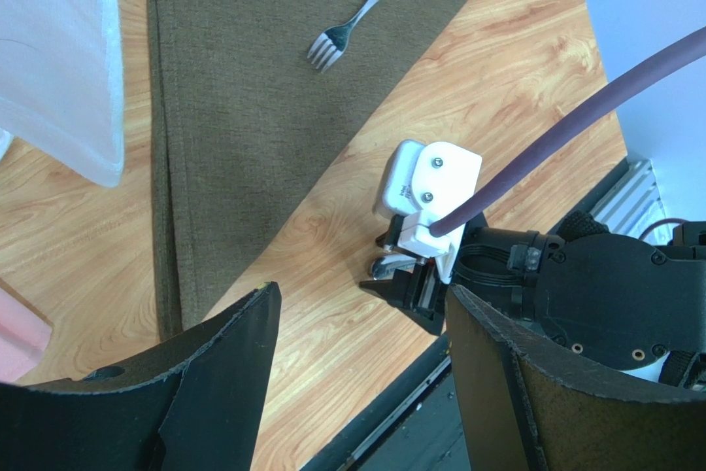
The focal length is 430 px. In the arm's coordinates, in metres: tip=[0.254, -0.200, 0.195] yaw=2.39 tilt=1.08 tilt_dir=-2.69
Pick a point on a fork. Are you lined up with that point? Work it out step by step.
Fork: pixel (330, 43)
Where the gripper would land if lowered straight down: (225, 285)
Error right in the picture: about 0.081 m
Error up in the picture: about 0.203 m
Picture right, in the arm's axes = (cos(yaw), sin(yaw)) = (cos(2.39), sin(2.39)) = (-0.731, 0.683)
Picture up, in the arm's axes = (-sin(yaw), cos(yaw)) = (-0.683, -0.731)
Move = error right * picture right + error up * picture up = 0.081 * (-0.731, 0.683) + 0.203 * (-0.683, -0.731) = (-0.198, -0.093) m
Target = tip + move = (0.254, -0.200) + (-0.198, -0.093) = (0.056, -0.293) m
Distance to move = sqrt((-0.198)^2 + (-0.093)^2) = 0.219 m
Lined up (within 0.02 m)? 0.219 >= 0.02, so no
